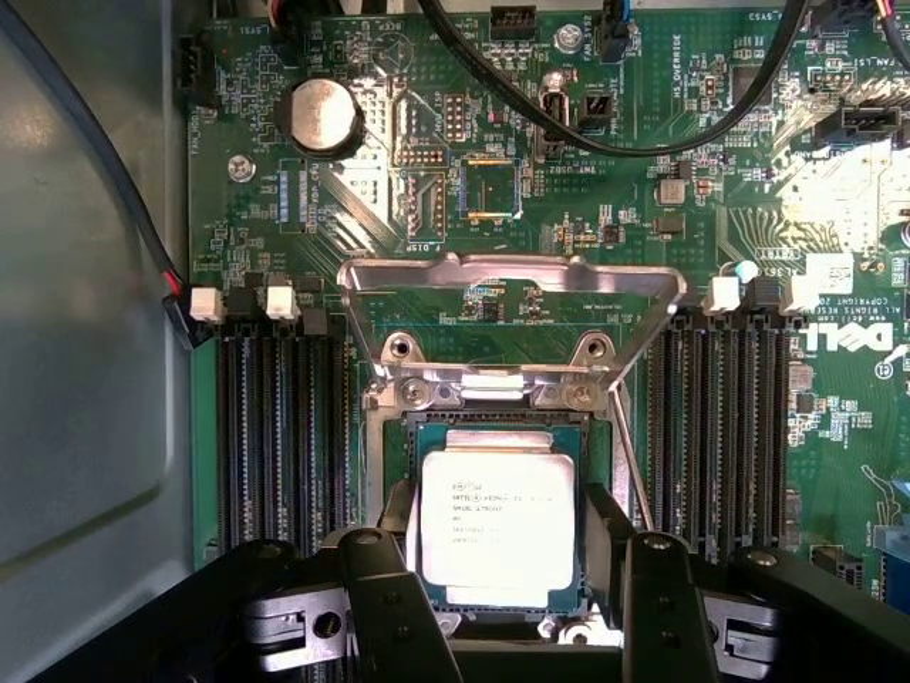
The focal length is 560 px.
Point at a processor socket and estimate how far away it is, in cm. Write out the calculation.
Position in the image: (498, 491)
Opposite edges: (495, 607), (500, 432)
Size in the image = √((500 − 495)² + (607 − 432)²) = 175 px
True size ≈ 4.9 cm
Depth = focal length × true size / size in the image = 560 × 4.9 / 175 = 15.7 cm
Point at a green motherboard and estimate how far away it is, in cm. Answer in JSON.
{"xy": [450, 174], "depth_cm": 16.1}
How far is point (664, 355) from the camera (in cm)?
15.8
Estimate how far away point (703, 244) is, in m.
0.158
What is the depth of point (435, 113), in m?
0.161
